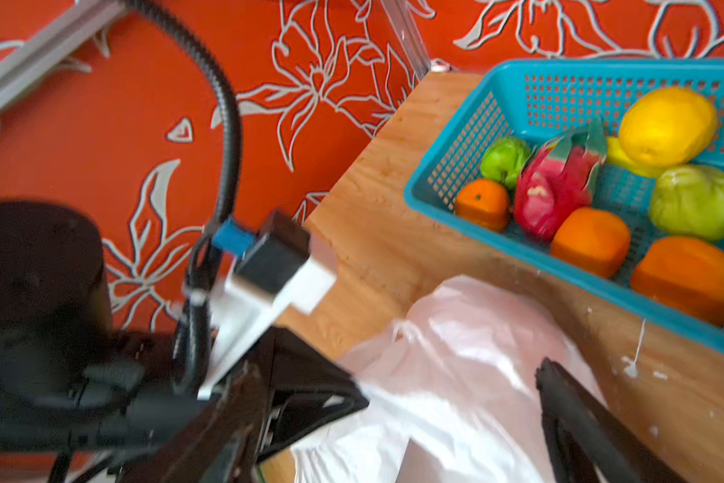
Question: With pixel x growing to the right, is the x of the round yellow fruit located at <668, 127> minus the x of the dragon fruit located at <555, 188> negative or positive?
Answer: positive

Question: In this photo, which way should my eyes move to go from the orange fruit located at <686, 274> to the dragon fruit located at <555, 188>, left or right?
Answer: left

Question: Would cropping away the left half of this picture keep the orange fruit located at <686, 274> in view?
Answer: yes

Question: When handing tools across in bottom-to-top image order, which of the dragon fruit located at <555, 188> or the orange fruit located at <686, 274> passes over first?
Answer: the orange fruit

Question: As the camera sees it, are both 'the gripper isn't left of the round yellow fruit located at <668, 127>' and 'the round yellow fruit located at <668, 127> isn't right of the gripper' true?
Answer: no

